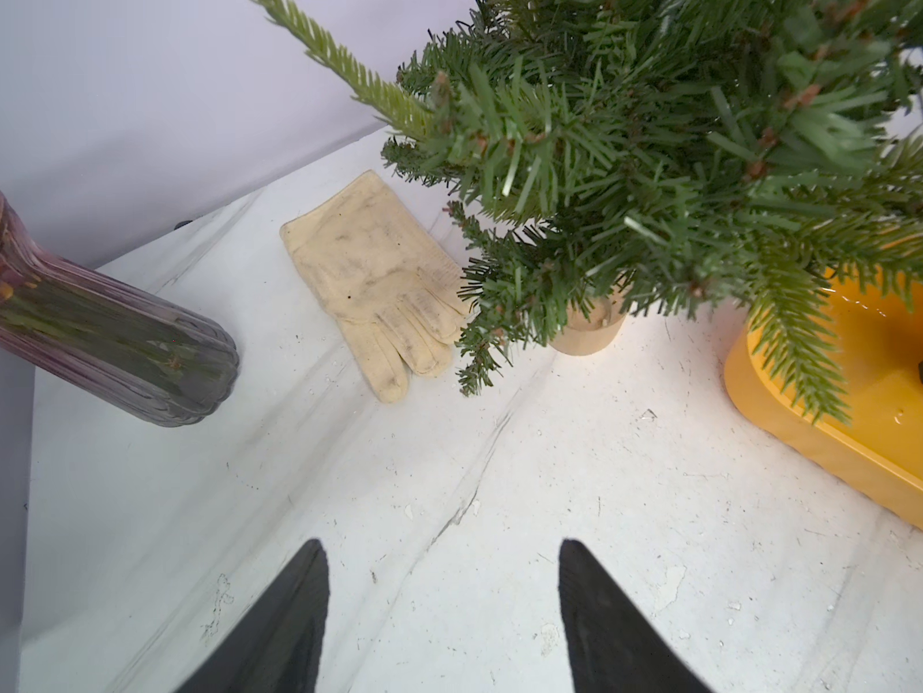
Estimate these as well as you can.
How far in front of the tool tip does the cream fabric glove sit along the gripper's axis, ignoring sideways offset? In inches, please.
=> 12.8 inches
lateral offset of the cream fabric glove from the gripper fingers? In inches, please.
=> left: 2.7 inches
